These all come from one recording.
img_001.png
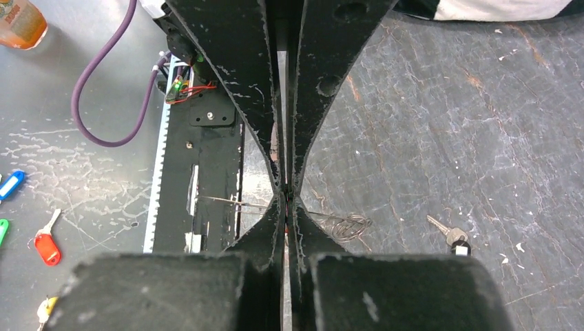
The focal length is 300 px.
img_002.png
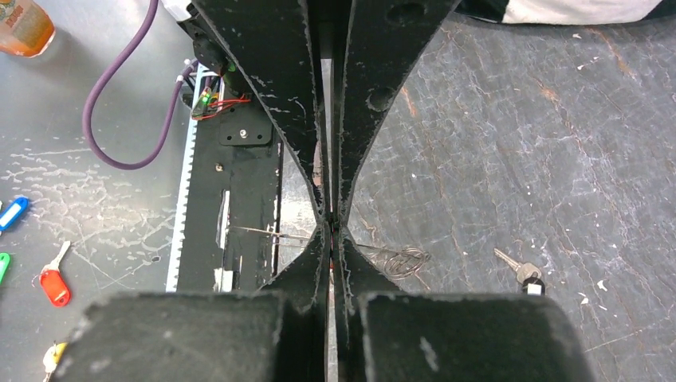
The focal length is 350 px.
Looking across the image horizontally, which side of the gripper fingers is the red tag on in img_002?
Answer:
Left
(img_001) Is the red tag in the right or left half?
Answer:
Left
